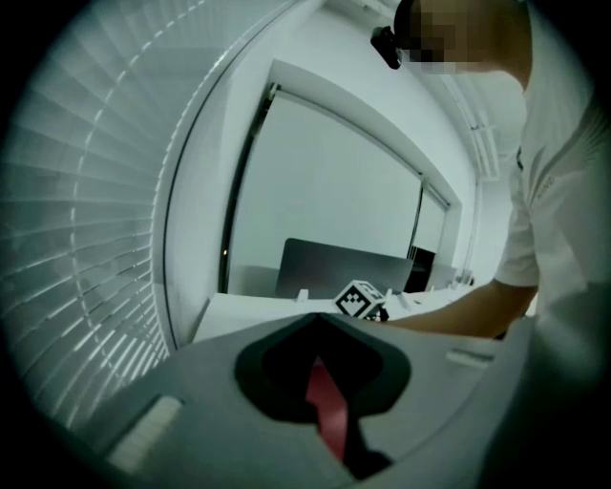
- Estimate the extra distance from the camera to point [234, 172] compared with point [241, 127]. In centimeters, please. Round it. Say it as you would aloud.
- Sixteen centimetres.
- Compared with point [432, 159], is point [274, 205] closer to the camera? Yes or no?
- Yes.
- If I'm looking through this camera, how far away is point [214, 132] (centimeters)? Round it. Say it as you would aloud.
- Twenty-six centimetres.
- Looking at this photo, what's the depth of point [222, 205] (centimeters)? Round it. Say it as you would aloud.
- Fifty-five centimetres.
- What's the range from the camera to point [307, 188] (centimeters)? Round it. Say it as you would aloud.
- Sixty-nine centimetres.
